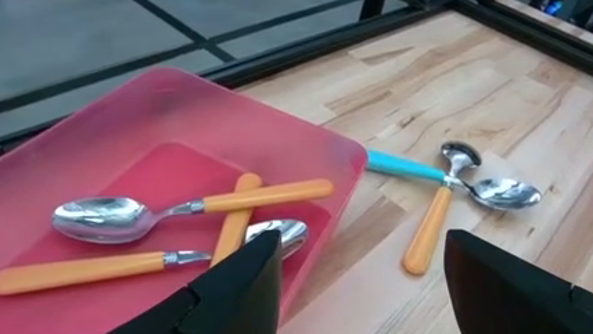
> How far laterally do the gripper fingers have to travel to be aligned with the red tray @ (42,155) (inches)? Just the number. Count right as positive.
-7
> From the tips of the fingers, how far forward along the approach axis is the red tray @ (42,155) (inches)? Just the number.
7
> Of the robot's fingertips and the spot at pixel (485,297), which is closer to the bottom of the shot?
the spot at pixel (485,297)
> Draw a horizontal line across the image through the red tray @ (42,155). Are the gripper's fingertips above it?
no
